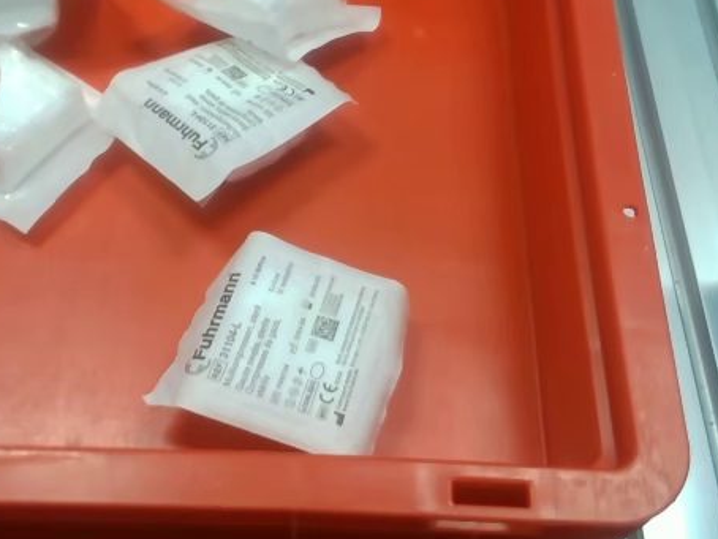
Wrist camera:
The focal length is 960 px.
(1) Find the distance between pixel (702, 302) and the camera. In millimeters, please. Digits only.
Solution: 389
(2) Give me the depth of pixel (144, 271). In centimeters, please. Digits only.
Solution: 37.7
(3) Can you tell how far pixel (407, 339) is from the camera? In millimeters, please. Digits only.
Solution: 371
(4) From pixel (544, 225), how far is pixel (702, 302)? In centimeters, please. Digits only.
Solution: 7.5
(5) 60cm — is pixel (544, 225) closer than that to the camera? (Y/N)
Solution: Y
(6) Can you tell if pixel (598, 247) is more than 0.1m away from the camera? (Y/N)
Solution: Y
